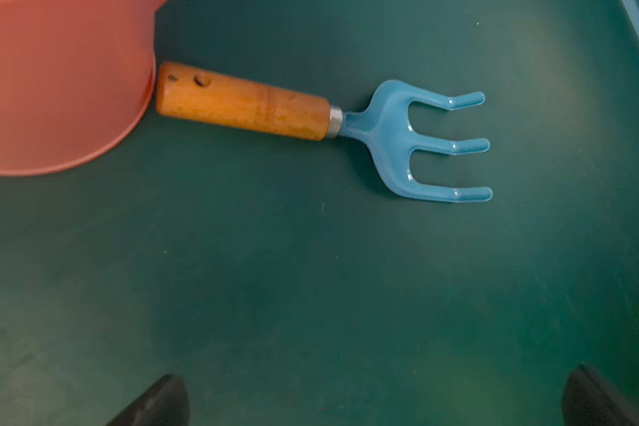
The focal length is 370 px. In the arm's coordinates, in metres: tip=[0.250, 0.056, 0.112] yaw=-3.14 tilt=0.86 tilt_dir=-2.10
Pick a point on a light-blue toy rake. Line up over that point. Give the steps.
Light-blue toy rake: at (207, 96)
Going straight down, the gripper lands at: (260, 330)
Error right in the picture: about -0.037 m
Error up in the picture: about 0.095 m
Picture right, in the arm's axes = (cos(yaw), sin(yaw)) = (cos(-3.14), sin(-3.14)) = (-1.000, -0.002)
Picture up, in the arm's axes = (-sin(yaw), cos(yaw)) = (0.002, -1.000)
Move = error right * picture right + error up * picture up = -0.037 * (-1.000, -0.002) + 0.095 * (0.002, -1.000) = (0.037, -0.095) m
Target = tip + move = (0.250, 0.056) + (0.037, -0.095) = (0.287, -0.039) m
Distance to move = sqrt(0.037^2 + (-0.095)^2) = 0.102 m
Lined up before the move (within 0.02 m)? 0.102 >= 0.02, so no
